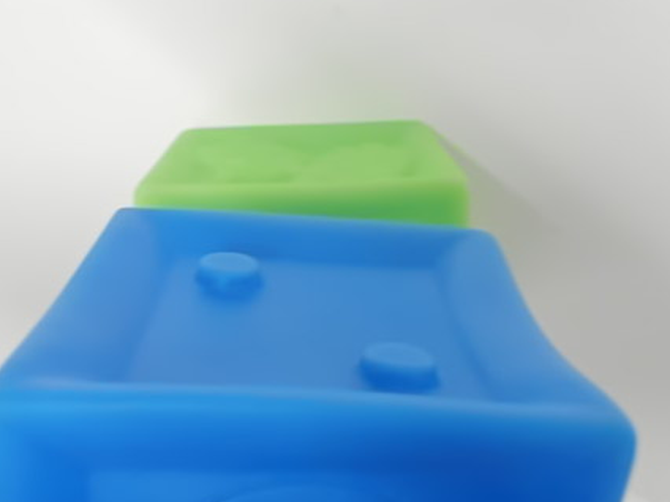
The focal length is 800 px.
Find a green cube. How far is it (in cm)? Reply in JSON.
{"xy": [373, 169], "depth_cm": 14.0}
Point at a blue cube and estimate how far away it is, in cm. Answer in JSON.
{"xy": [255, 404], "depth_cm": 6.8}
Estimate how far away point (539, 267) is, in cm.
18.6
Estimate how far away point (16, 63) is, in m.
0.173
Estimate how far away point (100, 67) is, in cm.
17.3
